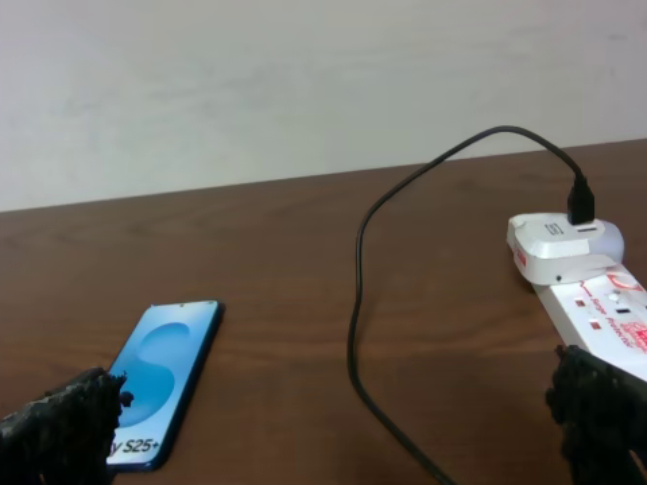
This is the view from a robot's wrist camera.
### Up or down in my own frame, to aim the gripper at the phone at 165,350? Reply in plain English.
In the gripper frame, the vertical direction toward the phone at 165,350 is down.

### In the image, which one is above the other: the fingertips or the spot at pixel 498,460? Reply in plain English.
In the image, the fingertips are above the spot at pixel 498,460.

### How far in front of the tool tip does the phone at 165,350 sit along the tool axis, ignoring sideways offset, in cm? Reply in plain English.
I'd say 20.7 cm.

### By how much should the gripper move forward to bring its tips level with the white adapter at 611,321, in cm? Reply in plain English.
Around 16.4 cm to go.

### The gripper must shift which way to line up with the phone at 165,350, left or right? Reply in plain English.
I'm going with left.

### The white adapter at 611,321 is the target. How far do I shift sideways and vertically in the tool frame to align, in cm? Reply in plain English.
Move the gripper 18.7 cm right and 9.3 cm down.

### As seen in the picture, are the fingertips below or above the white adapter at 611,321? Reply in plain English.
In the picture, the fingertips are below the white adapter at 611,321.

